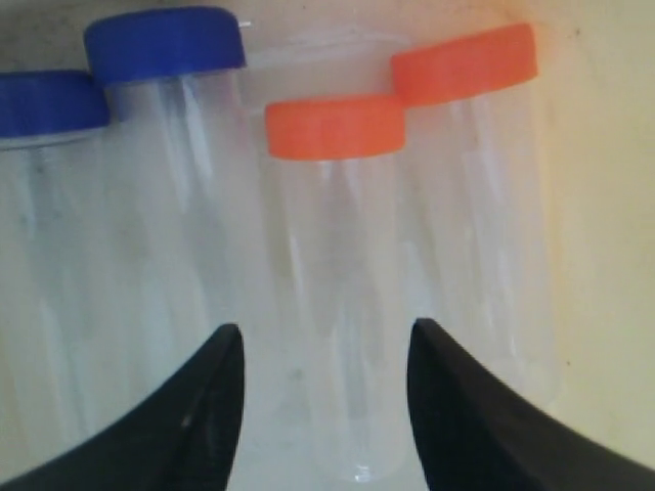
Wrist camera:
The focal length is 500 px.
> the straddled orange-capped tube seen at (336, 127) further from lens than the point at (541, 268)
no
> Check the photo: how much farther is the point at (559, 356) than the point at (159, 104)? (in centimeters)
3.6
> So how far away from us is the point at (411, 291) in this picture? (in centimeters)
15.5
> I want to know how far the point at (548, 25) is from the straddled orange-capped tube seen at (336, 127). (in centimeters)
6.8
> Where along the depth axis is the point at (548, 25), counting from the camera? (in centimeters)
14.3
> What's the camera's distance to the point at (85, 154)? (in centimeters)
13.4
